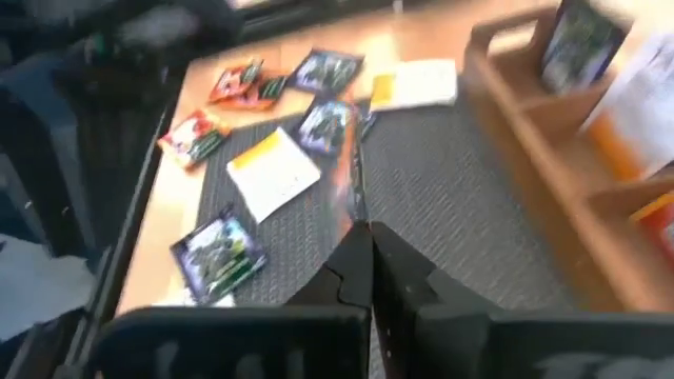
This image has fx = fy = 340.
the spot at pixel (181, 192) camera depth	13 inches.
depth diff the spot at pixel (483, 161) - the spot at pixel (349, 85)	-4 inches.
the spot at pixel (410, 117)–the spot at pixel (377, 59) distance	4 inches.
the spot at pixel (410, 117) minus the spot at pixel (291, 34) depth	-5 inches.
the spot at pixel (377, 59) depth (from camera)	15 inches.
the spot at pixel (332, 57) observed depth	16 inches.
